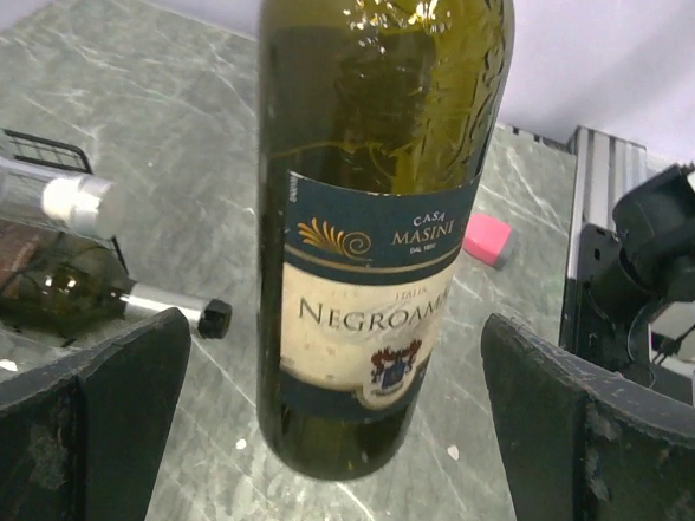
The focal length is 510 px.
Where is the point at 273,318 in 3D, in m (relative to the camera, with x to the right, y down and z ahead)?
(-0.026, 0.020, 0.179)

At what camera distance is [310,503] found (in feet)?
1.151

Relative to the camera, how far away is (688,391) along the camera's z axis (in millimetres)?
451

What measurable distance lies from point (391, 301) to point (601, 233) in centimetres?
47.0

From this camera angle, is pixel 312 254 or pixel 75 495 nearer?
pixel 75 495

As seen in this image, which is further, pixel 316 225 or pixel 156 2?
pixel 156 2

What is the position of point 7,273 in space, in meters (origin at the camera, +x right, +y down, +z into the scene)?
(-0.222, 0.009, 0.333)

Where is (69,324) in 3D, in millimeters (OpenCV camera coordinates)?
(-192, 44, 353)

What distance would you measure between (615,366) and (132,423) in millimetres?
443

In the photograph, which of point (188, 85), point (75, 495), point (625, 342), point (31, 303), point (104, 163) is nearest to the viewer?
point (75, 495)

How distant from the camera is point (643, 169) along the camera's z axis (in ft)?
2.122

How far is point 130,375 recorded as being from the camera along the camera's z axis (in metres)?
0.109

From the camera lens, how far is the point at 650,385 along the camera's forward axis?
41.3 cm

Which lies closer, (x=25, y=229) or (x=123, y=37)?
(x=25, y=229)

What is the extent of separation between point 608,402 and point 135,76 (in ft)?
2.092

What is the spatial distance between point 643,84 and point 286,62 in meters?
0.634

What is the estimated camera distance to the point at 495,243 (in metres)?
0.498

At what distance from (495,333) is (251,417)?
0.940 feet

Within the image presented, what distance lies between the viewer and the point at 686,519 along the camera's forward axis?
0.060 meters

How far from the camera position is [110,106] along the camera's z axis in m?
0.560

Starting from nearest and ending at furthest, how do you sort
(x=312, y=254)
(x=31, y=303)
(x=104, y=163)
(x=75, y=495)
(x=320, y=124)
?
1. (x=75, y=495)
2. (x=320, y=124)
3. (x=312, y=254)
4. (x=31, y=303)
5. (x=104, y=163)

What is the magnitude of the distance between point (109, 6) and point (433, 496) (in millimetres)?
707

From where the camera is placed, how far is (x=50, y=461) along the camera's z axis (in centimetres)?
8.0
